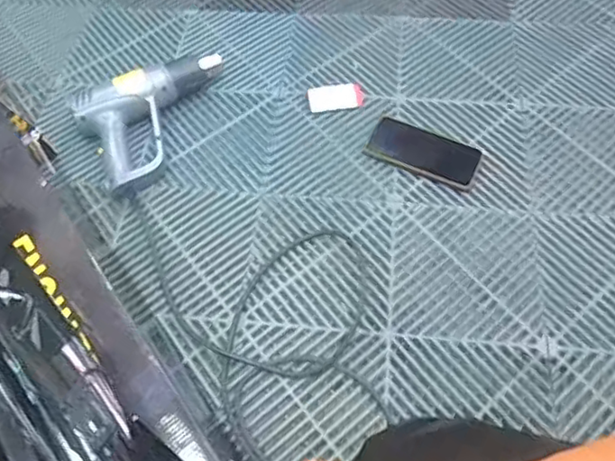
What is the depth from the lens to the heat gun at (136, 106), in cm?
97.1
